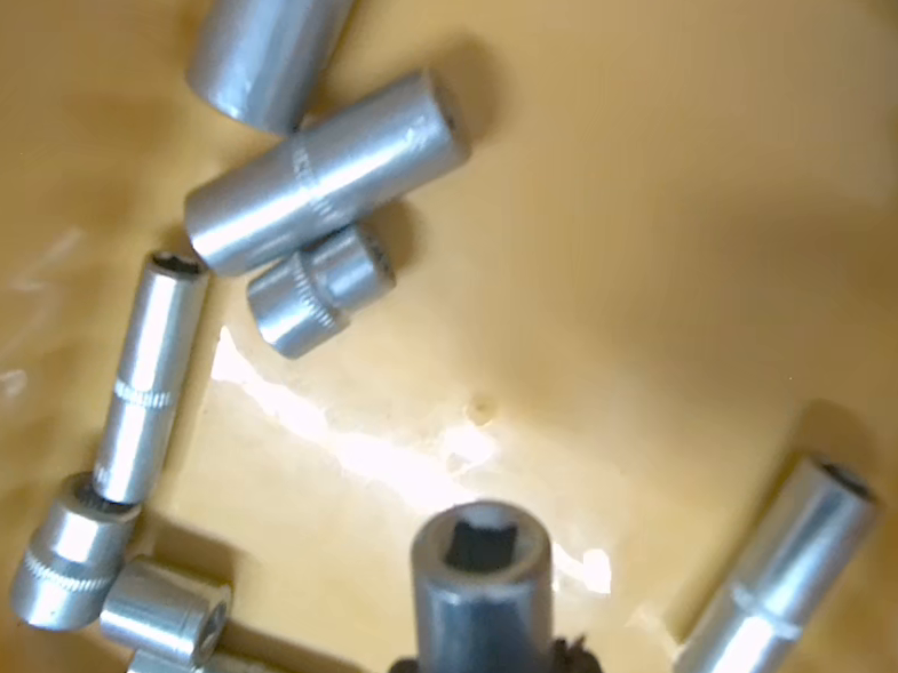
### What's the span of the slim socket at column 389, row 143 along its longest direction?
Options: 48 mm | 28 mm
48 mm

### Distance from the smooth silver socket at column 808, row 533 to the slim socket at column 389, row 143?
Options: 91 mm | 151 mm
91 mm

